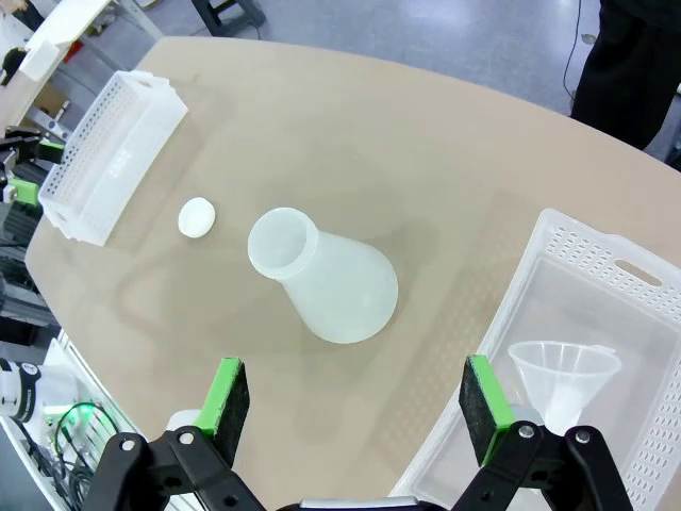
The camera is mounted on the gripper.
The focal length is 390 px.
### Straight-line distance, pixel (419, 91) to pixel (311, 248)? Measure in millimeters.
317 millimeters

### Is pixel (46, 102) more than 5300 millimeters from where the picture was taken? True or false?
false

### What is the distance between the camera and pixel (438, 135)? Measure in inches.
16.6 inches

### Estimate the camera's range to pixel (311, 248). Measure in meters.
0.237 meters

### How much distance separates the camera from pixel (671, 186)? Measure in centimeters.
31.8 centimeters

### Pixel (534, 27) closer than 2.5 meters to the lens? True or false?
true

